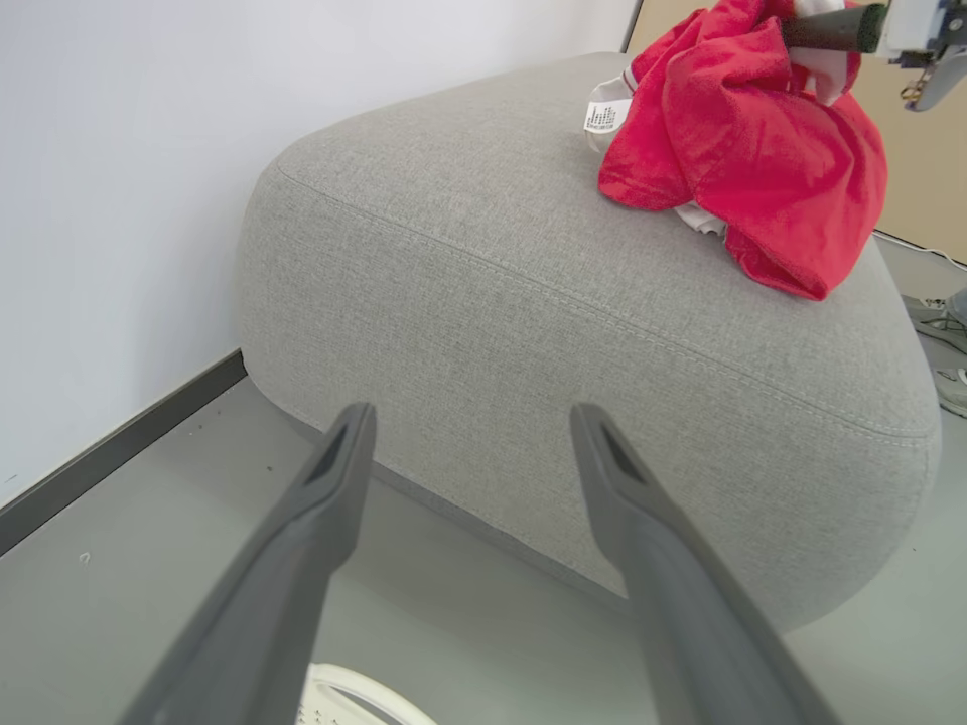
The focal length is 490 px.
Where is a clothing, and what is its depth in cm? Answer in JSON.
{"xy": [744, 151], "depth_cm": 28.2}
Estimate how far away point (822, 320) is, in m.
0.296
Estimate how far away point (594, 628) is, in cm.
47.3
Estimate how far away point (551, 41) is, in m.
1.013
